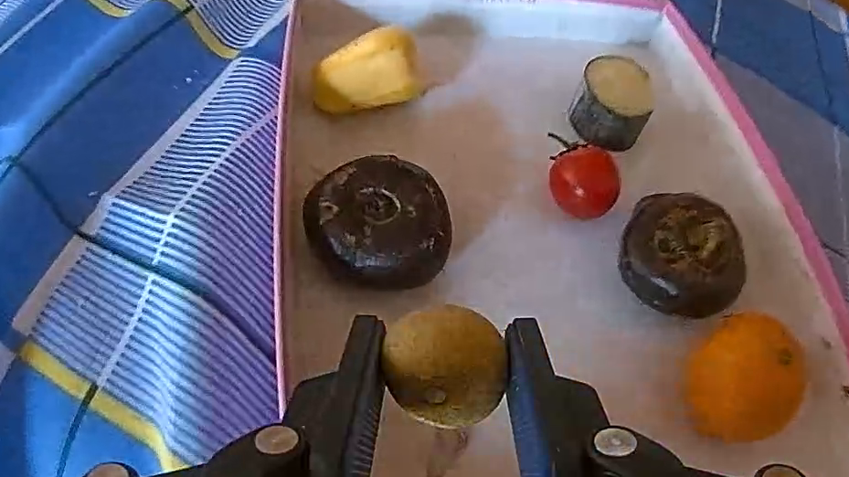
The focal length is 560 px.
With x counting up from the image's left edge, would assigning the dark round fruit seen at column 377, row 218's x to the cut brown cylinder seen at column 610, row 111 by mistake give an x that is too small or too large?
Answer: Too small.
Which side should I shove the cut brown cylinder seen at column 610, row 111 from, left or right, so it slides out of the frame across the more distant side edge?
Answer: Right.
